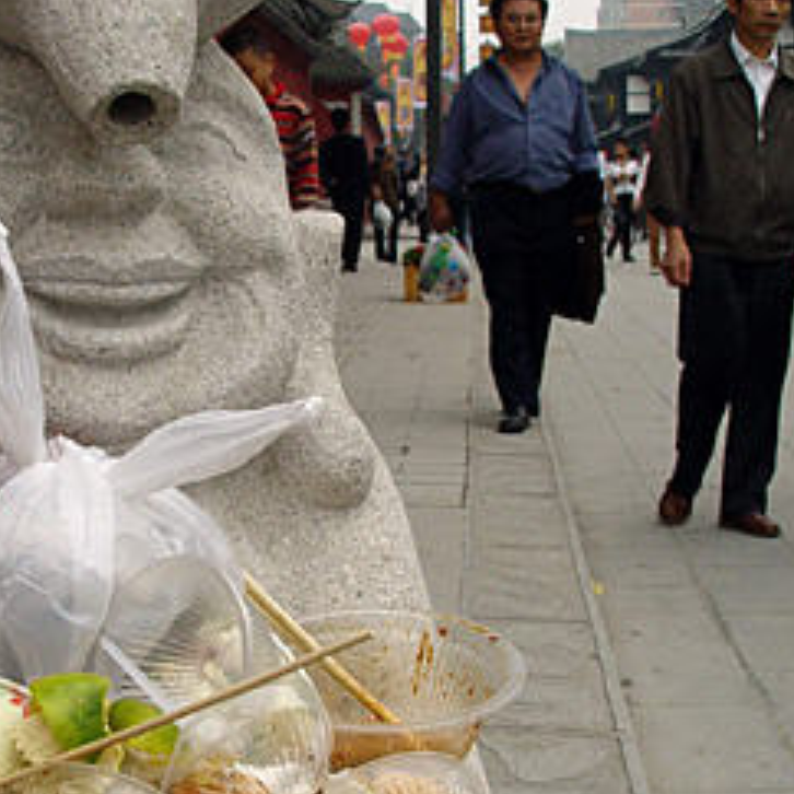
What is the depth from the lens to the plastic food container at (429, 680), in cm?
211.5
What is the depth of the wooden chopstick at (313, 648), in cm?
198.8
